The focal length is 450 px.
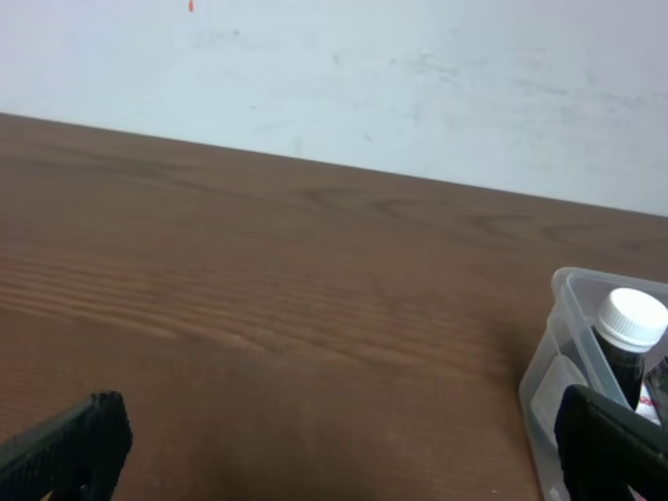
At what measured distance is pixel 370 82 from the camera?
55.6 cm

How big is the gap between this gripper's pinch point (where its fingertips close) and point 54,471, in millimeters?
50

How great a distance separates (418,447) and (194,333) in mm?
174

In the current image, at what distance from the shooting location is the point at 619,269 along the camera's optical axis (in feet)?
1.631

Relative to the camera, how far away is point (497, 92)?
0.551 meters

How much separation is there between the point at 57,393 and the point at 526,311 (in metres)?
0.372

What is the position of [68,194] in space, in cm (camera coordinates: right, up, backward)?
(-27.6, 5.9, -46.6)

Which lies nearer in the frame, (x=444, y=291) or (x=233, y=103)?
(x=444, y=291)

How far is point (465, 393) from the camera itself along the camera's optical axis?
32.1 cm

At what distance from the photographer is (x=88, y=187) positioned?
48.2cm

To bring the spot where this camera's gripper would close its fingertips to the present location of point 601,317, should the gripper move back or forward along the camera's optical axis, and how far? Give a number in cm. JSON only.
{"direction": "forward", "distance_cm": 14.6}

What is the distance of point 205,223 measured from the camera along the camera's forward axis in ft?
1.489

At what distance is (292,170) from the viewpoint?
58.6 centimetres

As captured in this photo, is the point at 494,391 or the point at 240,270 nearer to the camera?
the point at 494,391

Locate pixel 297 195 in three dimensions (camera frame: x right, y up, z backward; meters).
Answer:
(-0.044, 0.064, -0.529)

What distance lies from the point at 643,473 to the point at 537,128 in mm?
577

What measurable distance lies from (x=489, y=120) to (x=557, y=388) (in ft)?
1.311

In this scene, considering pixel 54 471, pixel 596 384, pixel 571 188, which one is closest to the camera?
pixel 54 471

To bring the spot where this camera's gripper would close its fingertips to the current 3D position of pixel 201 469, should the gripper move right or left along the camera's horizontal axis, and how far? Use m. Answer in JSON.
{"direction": "left", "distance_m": 0.073}

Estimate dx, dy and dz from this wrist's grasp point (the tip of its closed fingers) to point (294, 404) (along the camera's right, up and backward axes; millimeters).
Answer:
(-25, -66, -197)

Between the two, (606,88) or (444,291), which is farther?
(606,88)

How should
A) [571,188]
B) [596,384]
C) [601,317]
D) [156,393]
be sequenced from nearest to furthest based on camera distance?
[596,384]
[601,317]
[156,393]
[571,188]

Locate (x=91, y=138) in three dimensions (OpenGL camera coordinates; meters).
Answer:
(-0.315, 0.145, -0.581)

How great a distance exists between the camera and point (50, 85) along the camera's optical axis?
584mm

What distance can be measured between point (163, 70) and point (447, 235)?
0.404m

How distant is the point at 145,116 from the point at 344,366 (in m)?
0.460

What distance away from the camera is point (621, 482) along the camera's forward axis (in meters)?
0.077
